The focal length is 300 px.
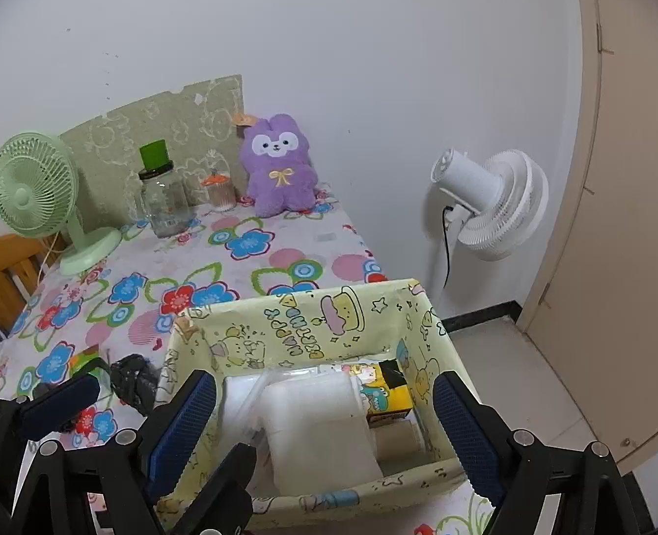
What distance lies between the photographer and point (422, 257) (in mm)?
919

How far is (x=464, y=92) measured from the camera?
63.4 centimetres

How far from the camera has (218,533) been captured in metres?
0.054

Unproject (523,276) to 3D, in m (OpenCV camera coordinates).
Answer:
(0.836, 0.023, 1.106)

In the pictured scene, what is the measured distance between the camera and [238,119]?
0.569 metres

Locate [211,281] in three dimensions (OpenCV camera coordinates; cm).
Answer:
(-16.8, 1.9, 41.1)

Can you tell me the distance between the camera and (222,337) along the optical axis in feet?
0.770

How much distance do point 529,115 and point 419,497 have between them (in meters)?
0.994

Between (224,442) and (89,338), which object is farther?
(89,338)

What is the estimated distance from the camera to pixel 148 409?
22.8 cm

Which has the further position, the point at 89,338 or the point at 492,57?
the point at 492,57

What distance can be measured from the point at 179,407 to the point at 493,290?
127.3 centimetres

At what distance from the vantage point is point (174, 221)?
1.724ft

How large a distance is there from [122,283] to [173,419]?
464 mm

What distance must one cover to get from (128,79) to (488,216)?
0.852 meters

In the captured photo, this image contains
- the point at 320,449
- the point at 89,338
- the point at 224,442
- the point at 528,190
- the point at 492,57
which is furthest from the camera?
the point at 492,57

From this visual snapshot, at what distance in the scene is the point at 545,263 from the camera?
99.5 centimetres

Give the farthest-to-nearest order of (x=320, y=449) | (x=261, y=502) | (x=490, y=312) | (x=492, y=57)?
1. (x=490, y=312)
2. (x=492, y=57)
3. (x=320, y=449)
4. (x=261, y=502)

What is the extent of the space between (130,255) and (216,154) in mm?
287

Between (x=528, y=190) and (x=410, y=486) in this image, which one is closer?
(x=410, y=486)

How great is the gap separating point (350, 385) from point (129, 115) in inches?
27.01

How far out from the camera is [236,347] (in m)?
0.241

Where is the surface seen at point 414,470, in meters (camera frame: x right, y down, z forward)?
(0.043, 0.099, 0.121)
